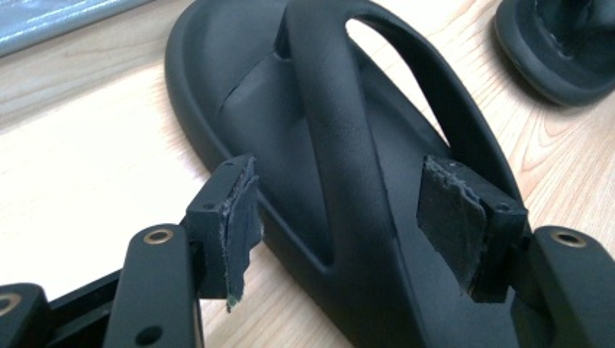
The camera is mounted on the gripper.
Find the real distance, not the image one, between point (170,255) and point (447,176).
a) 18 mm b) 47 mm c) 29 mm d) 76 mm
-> d
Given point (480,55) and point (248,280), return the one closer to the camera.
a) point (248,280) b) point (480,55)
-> a
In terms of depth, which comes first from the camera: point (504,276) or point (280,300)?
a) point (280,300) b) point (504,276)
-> b
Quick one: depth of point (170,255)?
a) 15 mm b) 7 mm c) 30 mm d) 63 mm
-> d
